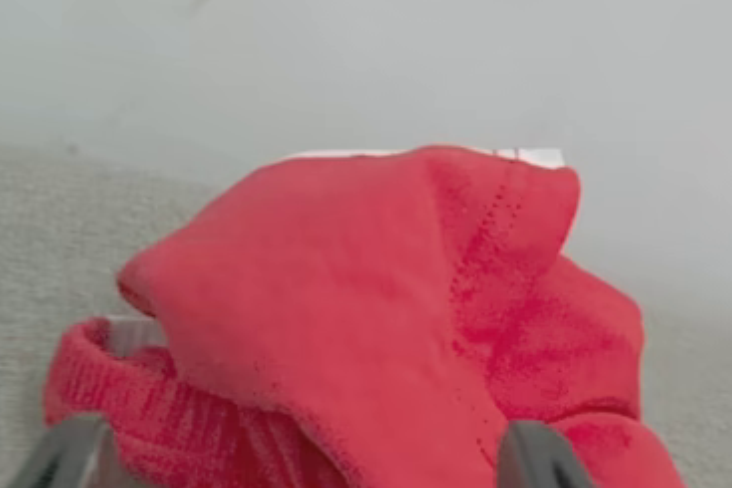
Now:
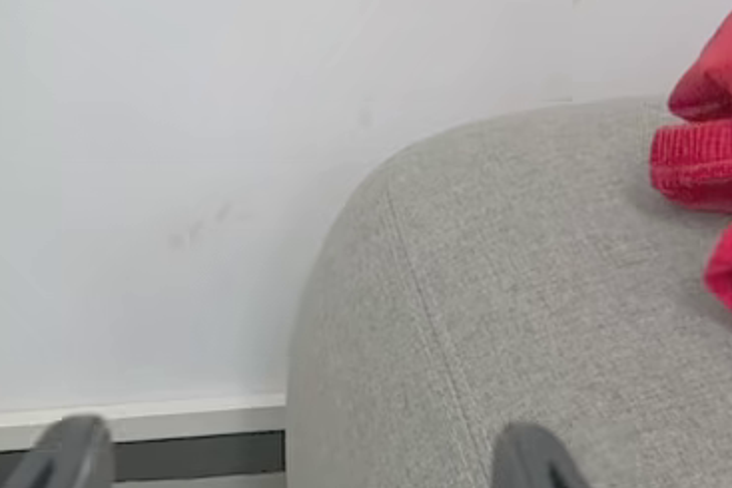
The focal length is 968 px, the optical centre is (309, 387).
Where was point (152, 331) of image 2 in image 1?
out of view
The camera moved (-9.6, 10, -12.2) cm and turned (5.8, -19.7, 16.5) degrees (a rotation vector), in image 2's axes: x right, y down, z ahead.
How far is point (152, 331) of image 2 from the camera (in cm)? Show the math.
Same point in image 1: out of view, so can't triangulate
Estimated depth ≈ 65.1 cm
